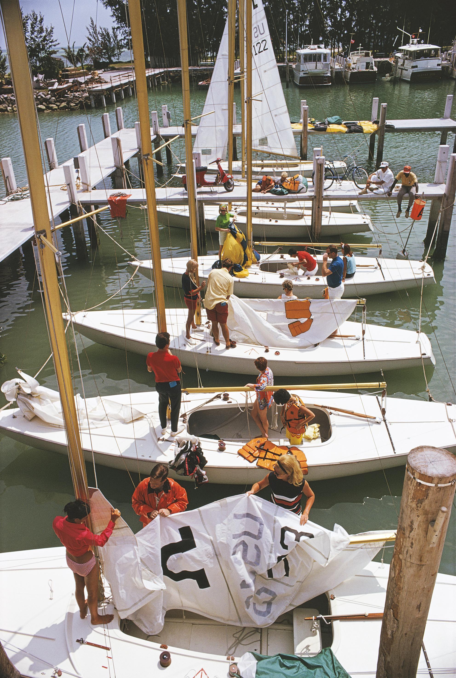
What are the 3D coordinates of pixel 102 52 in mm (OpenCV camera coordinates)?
(-2321, -5294, 10117)

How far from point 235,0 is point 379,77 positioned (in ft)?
131

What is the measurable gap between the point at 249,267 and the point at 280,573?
8.17 m

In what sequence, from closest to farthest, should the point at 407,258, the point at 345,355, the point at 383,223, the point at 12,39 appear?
1. the point at 12,39
2. the point at 345,355
3. the point at 407,258
4. the point at 383,223

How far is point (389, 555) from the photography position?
5.89 meters

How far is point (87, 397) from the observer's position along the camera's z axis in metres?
9.25

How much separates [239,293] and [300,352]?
315 cm

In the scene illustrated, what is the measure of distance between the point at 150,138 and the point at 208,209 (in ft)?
32.1

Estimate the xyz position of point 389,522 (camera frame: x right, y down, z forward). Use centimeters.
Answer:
(204, 231, 690)

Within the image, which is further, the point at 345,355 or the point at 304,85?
the point at 304,85

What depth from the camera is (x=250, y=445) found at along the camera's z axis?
697 centimetres

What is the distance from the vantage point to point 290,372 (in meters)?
9.01

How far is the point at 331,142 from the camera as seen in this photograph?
83.9 ft

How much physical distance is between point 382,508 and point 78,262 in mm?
11432

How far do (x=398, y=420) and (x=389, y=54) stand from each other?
178 feet

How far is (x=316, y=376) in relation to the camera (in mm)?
9320

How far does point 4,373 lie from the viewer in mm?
10484

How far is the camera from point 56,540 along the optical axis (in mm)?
6797

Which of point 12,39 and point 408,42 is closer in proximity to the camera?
point 12,39

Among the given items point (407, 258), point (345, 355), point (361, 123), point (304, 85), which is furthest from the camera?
point (304, 85)

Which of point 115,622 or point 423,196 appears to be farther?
point 423,196

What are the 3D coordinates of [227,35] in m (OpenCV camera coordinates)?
(-0.03, -8.72, 15.73)

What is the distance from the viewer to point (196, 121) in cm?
2838
